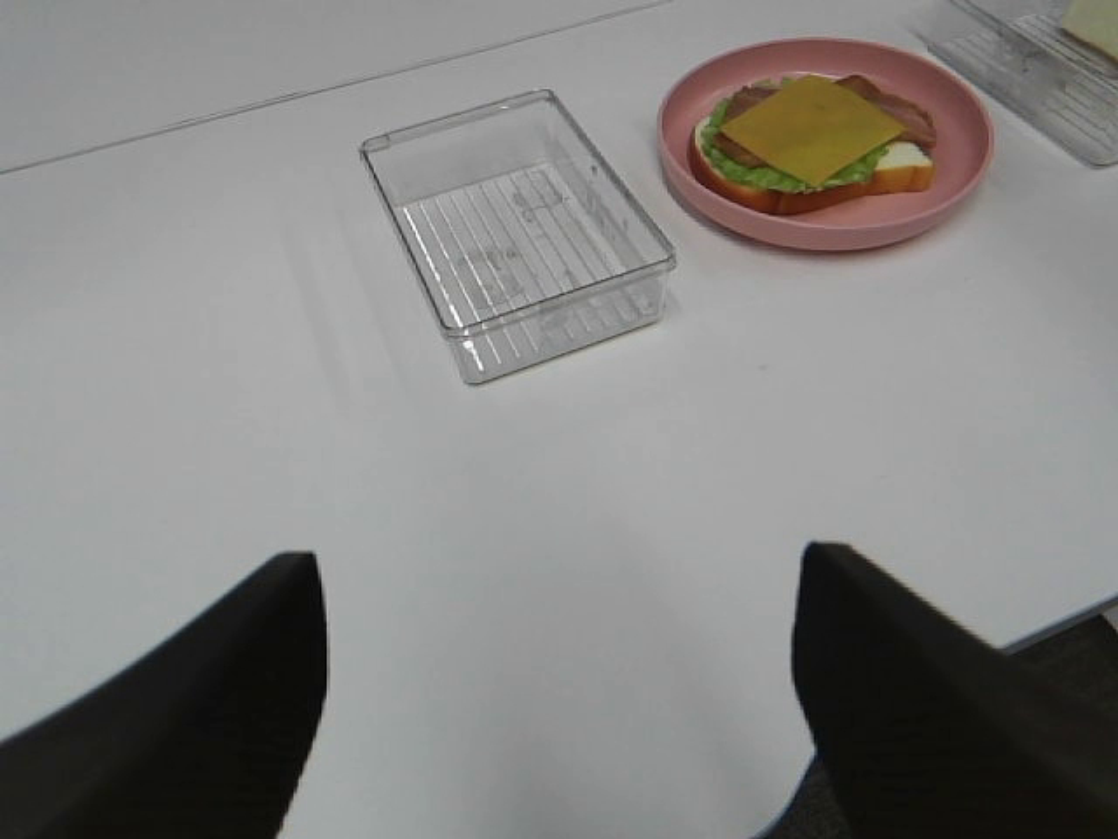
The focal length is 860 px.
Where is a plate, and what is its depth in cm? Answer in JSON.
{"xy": [883, 219], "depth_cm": 53.3}
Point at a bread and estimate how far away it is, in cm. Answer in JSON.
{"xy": [905, 170], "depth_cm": 53.7}
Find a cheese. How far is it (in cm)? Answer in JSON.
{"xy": [813, 126], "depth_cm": 54.9}
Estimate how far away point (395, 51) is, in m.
0.712
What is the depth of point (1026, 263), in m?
0.508
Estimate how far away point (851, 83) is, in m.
0.578
